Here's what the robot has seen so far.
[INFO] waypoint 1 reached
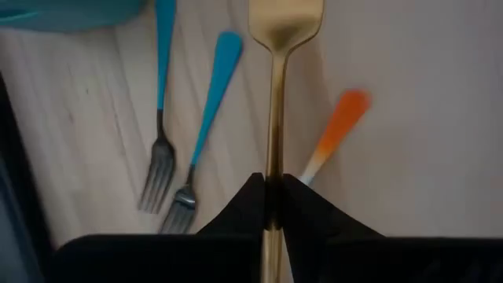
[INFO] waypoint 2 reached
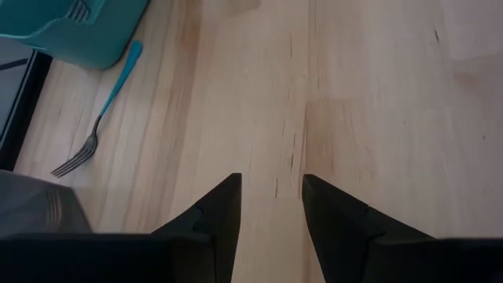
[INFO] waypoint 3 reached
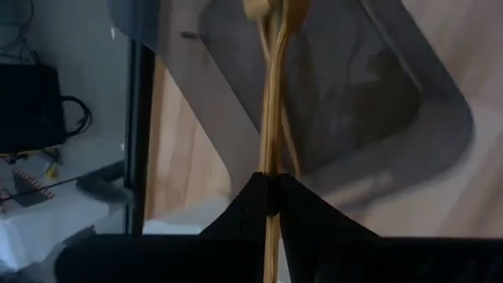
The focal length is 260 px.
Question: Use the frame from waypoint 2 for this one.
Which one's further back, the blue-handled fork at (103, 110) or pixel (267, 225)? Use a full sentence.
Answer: Checking the blue-handled fork at (103, 110) against pixel (267, 225), the farther from the camera turns out to be the blue-handled fork at (103, 110).

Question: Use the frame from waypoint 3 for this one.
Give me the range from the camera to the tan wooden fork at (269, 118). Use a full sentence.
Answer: From where the picture was taken, the tan wooden fork at (269, 118) is about 103 millimeters away.

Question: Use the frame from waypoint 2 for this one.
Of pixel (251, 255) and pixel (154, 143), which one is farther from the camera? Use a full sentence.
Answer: Checking pixel (154, 143) against pixel (251, 255), the farther from the camera turns out to be pixel (154, 143).

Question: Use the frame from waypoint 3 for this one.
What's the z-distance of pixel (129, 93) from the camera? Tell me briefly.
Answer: Pixel (129, 93) has a depth from the camera of 281 millimeters.

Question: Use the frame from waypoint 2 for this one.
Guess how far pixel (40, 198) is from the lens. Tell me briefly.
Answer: Pixel (40, 198) appears at a camera distance of 232 millimeters.

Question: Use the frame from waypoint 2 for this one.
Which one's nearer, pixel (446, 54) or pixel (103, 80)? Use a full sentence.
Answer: In the depth comparison of pixel (446, 54) and pixel (103, 80), the closer one is pixel (446, 54).

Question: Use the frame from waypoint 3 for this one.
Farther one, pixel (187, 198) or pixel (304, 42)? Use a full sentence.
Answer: In terms of distance to the camera, between pixel (187, 198) and pixel (304, 42) the larger belongs to pixel (187, 198).

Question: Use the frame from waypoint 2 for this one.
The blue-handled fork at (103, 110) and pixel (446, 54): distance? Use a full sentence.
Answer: The Euclidean distance from the blue-handled fork at (103, 110) to pixel (446, 54) measures 320 millimeters.

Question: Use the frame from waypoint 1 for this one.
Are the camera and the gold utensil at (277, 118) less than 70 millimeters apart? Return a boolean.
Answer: False

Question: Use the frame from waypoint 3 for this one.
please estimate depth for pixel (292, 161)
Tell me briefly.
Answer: Pixel (292, 161) appears at a camera distance of 225 millimeters.

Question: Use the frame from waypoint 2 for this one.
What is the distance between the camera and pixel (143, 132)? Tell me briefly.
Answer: The picture puts pixel (143, 132) at a depth of 255 millimeters.

